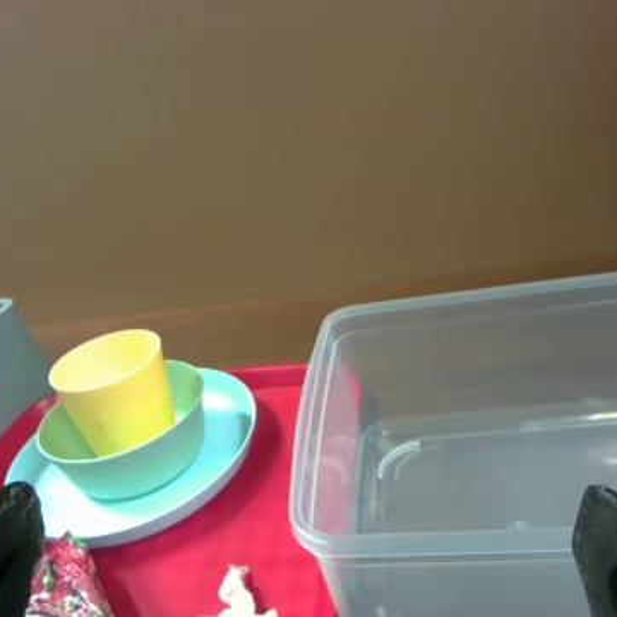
If the gripper needs to retreat from the yellow cup, does it go right or left from the camera's viewpoint? Format: JSON

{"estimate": "right"}

Should a hand pushing the yellow cup toward the gripper rest on its left side, camera's view? Format: JSON

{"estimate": "yes"}

